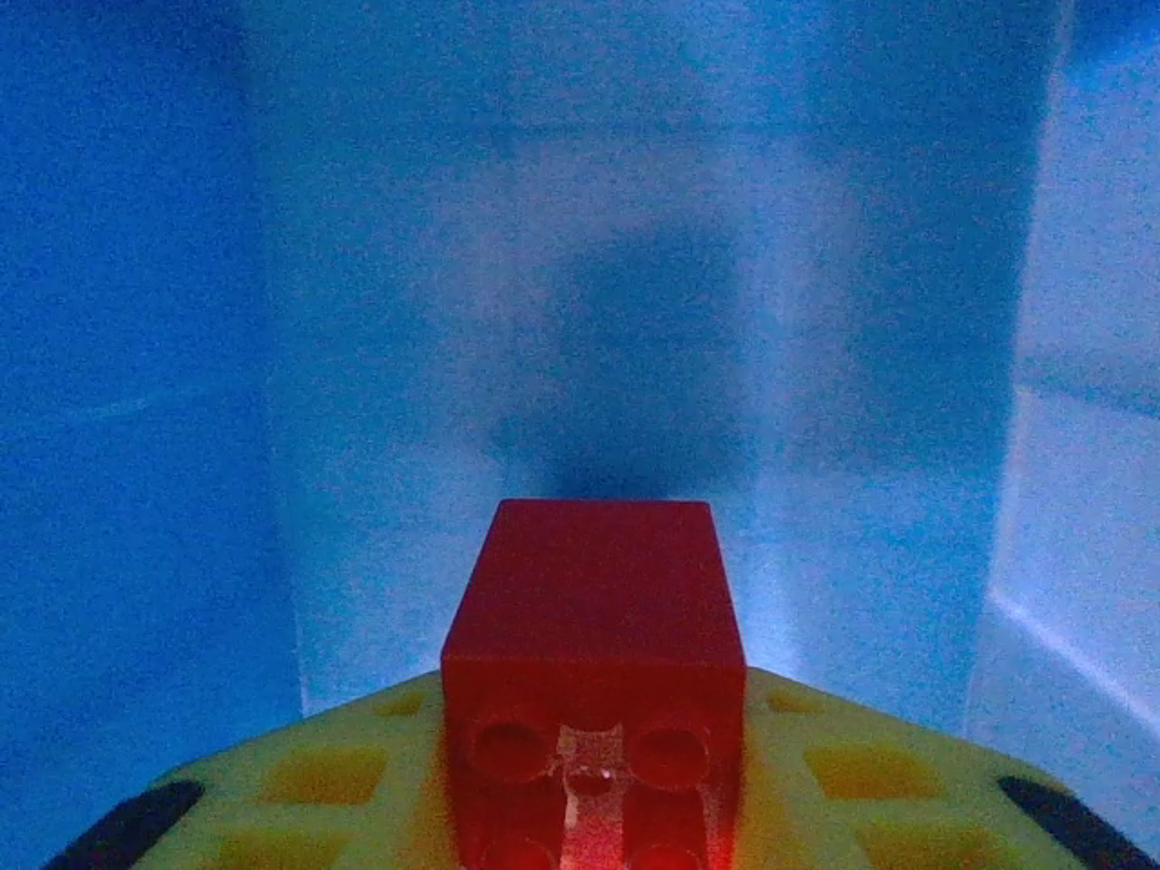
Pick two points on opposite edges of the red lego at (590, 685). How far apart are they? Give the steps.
True span ≈ 3.1 cm
Endpoints: (444, 685), (744, 685)
Span in pixels = 744 − 444 = 300 px
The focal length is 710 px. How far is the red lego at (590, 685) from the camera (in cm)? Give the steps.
Depth = focal length × true span / span in pixels = 710 × 3.1 / 300 = 7.3 cm
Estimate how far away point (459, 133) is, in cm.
11.4
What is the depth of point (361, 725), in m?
0.074
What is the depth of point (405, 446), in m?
0.126
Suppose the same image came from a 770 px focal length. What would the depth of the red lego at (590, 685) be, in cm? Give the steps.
Depth = focal length × true span / span in pixels = 770 × 3.1 / 300 = 8.0 cm
